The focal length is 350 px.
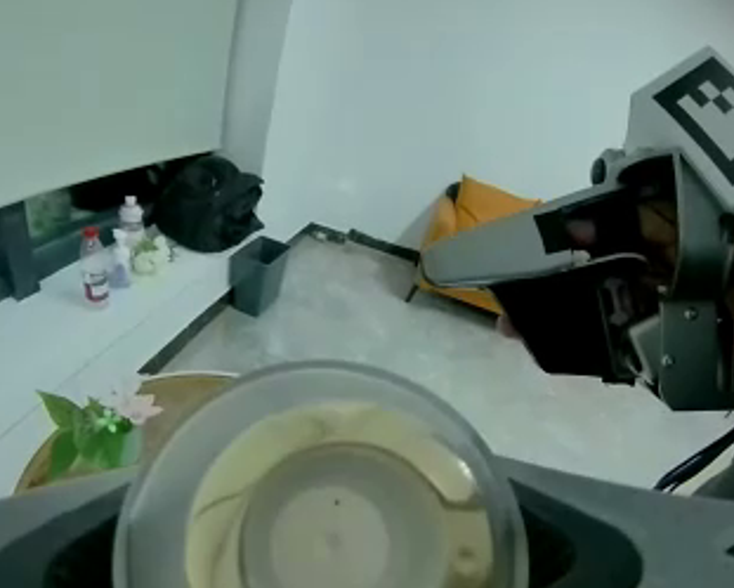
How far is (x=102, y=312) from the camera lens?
79.1 cm

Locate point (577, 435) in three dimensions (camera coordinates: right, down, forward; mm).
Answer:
(970, 642, 1488)

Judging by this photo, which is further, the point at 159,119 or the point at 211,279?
the point at 211,279

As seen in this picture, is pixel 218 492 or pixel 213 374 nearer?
pixel 218 492

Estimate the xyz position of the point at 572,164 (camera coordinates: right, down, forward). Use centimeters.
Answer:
(133.2, -82.0, 210.2)

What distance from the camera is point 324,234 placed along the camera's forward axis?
8.130 feet

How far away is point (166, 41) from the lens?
825mm

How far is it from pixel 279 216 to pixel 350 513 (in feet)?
5.902

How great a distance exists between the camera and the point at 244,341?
1.407 meters

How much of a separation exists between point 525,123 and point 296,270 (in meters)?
1.670

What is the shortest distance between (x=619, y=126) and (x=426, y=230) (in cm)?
145.1

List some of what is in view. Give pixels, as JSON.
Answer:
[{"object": "small container", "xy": [331, 549]}]

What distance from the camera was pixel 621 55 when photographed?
1.754 metres

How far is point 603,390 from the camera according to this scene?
5.990ft

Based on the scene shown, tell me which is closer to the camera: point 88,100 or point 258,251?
point 88,100

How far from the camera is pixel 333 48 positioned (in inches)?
64.80

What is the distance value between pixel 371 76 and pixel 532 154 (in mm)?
1115

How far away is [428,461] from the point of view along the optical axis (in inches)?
3.04
